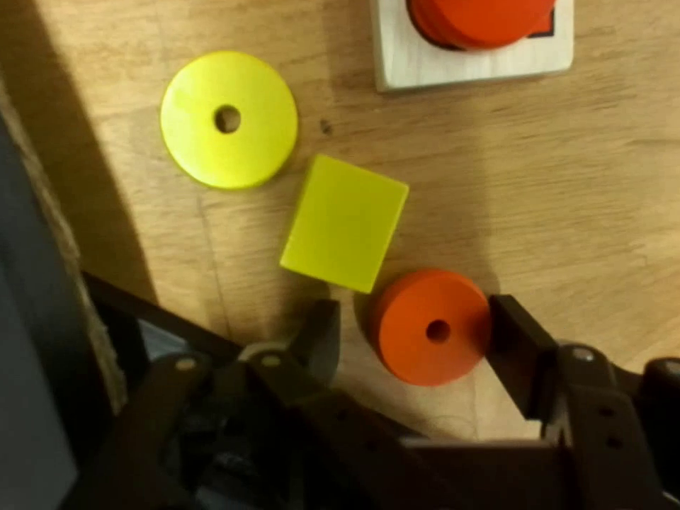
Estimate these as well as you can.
width of the orange disc in scene = 1.4 inches
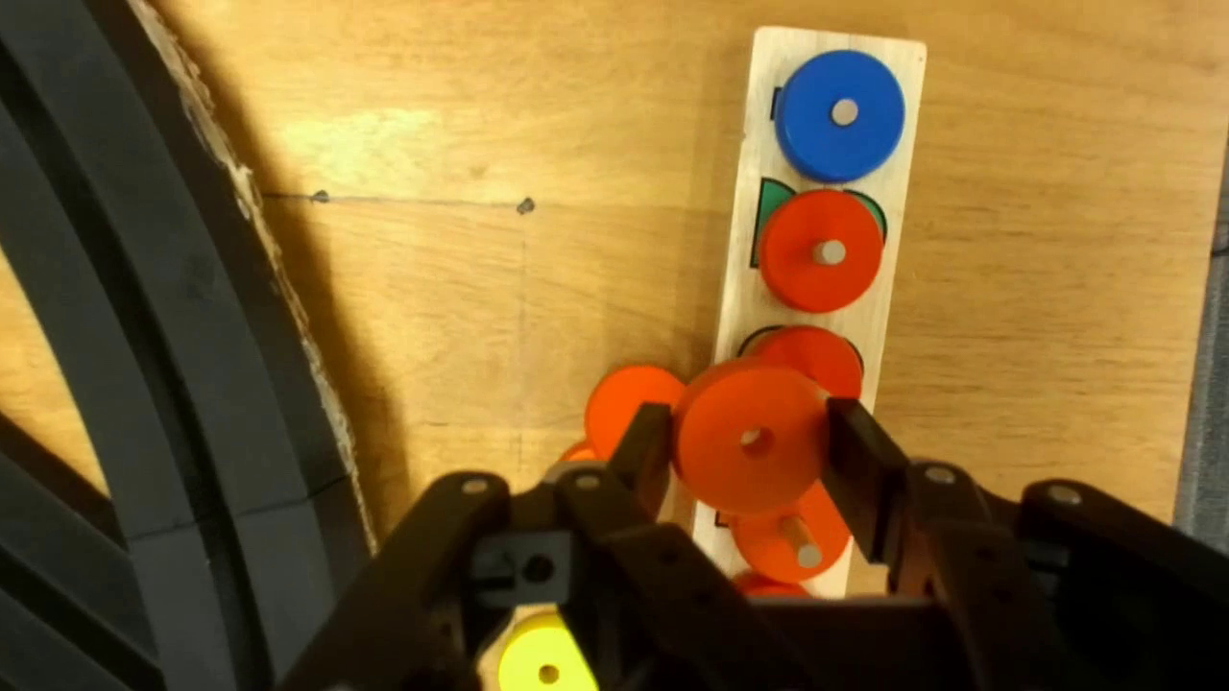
width of the blue disc located at (835, 153) in scene = 1.5 inches
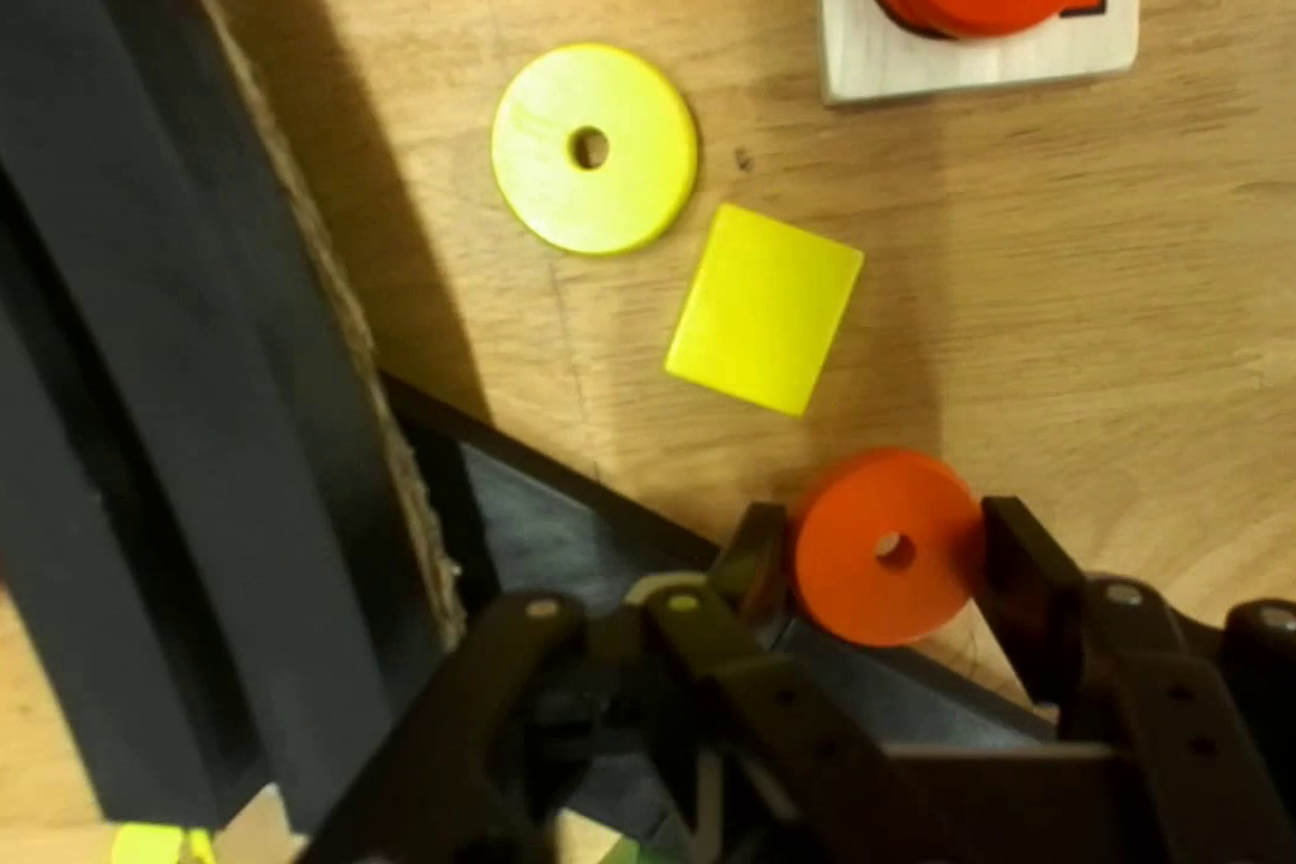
width of the yellow cube in scene = 1.1 inches
